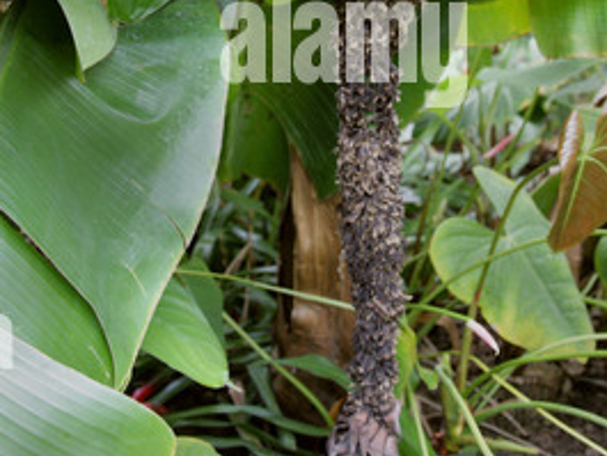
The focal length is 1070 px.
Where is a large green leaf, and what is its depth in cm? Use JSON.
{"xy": [514, 273], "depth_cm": 140.0}
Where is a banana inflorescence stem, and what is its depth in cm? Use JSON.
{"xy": [367, 255], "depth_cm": 103.1}
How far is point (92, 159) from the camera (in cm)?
96.7
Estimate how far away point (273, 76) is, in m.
1.25
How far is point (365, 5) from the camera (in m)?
1.03
